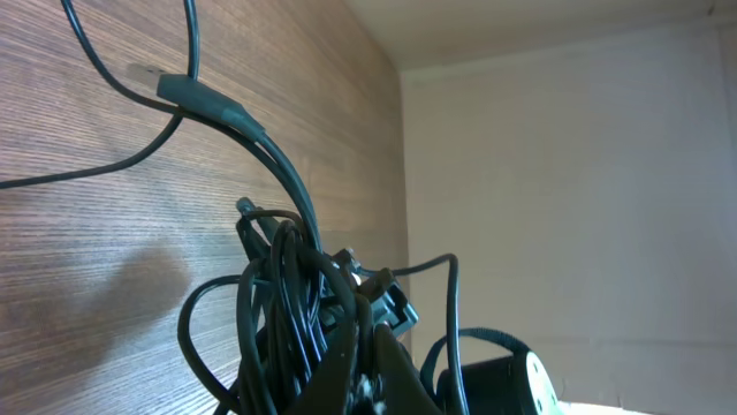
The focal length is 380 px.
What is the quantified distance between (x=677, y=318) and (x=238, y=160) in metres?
0.862

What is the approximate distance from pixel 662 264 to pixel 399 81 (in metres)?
0.689

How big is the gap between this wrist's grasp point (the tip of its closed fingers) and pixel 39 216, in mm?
220

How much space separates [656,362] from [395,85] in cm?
80.2

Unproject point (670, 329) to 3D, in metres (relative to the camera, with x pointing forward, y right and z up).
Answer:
(0.733, 0.599, -0.239)

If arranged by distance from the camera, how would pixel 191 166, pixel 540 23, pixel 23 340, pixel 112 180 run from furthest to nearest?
pixel 540 23 > pixel 191 166 > pixel 112 180 > pixel 23 340

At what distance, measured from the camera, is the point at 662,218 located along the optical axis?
0.740 meters

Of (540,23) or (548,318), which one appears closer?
(540,23)

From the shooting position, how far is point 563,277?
0.801 metres

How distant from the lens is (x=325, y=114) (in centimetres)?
54.5

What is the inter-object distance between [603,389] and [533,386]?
29.27 inches

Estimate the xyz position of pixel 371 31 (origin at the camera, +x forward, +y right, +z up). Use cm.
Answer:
(73.4, 0.4, 34.8)

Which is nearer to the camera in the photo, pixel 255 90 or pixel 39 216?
pixel 39 216

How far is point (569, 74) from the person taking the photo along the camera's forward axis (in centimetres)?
80.4

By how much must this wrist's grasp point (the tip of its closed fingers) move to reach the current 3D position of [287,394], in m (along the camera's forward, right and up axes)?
(0.009, -0.022, -0.019)

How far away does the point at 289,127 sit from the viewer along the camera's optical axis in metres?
0.455

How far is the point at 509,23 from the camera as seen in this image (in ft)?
2.404

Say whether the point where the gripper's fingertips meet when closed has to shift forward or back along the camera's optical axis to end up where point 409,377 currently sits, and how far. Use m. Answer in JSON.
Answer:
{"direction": "back", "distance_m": 0.030}

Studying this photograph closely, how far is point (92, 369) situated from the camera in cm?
23.1

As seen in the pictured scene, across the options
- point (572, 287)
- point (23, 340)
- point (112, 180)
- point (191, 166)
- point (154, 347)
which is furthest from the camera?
point (572, 287)

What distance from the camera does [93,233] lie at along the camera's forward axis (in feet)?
0.775

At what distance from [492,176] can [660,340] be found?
0.466m

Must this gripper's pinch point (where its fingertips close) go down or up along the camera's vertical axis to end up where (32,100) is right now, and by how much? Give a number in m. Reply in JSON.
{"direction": "up", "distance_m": 0.095}

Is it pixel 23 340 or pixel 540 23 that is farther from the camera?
pixel 540 23

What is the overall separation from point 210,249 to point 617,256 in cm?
79.0

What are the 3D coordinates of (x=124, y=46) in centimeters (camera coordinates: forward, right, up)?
(26.1, -17.3, 11.4)

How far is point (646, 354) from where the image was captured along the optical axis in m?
0.747
